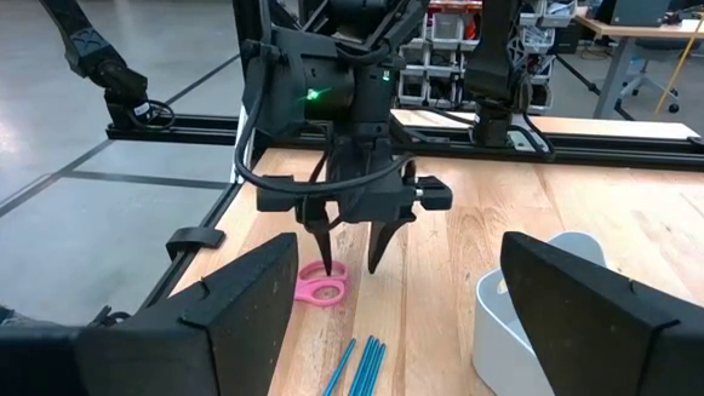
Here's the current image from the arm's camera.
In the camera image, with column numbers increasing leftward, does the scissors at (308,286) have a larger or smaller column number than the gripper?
larger
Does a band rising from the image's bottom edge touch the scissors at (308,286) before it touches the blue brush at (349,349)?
no
